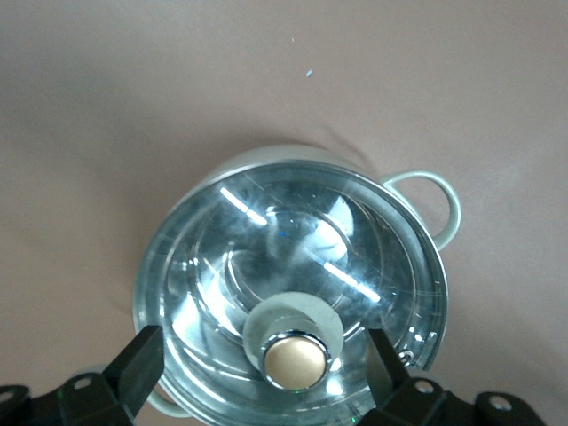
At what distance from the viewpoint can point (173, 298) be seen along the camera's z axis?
28.2 cm

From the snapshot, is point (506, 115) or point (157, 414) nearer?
point (506, 115)

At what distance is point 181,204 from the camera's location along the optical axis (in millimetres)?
242

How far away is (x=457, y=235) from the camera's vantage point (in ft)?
1.279

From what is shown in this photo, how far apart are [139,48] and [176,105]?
6.3 cm

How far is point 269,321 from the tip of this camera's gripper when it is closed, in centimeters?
6.5

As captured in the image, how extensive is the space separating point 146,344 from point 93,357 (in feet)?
1.209

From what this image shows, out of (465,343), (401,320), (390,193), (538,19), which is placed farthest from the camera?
(465,343)

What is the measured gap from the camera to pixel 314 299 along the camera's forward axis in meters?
0.241

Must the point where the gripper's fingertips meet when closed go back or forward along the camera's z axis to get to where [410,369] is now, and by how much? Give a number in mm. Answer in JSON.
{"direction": "back", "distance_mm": 38}

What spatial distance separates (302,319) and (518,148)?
0.313m

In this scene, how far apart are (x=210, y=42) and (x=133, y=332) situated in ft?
1.122

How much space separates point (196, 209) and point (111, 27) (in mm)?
226

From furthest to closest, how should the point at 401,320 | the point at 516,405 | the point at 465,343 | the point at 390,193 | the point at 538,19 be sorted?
the point at 465,343 → the point at 538,19 → the point at 401,320 → the point at 390,193 → the point at 516,405

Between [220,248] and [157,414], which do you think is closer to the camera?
[220,248]

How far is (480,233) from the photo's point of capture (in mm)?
390

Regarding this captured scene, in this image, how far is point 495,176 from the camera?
1.227 ft

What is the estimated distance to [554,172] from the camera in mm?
374

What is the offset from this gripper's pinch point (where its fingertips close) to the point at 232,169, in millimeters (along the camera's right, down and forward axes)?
(-27, -95, 73)

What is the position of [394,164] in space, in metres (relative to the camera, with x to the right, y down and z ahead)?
(0.116, -0.056, 0.370)

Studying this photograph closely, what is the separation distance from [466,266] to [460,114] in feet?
0.566

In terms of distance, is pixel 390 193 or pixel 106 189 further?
pixel 106 189

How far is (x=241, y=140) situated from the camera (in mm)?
363

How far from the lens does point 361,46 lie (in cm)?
34.1

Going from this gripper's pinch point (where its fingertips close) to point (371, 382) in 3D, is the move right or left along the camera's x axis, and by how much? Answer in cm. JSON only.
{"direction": "right", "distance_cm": 4.5}

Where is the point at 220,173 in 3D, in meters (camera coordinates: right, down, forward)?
(-0.046, -0.030, 0.237)

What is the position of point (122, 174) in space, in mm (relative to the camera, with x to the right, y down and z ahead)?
(-177, -46, 370)
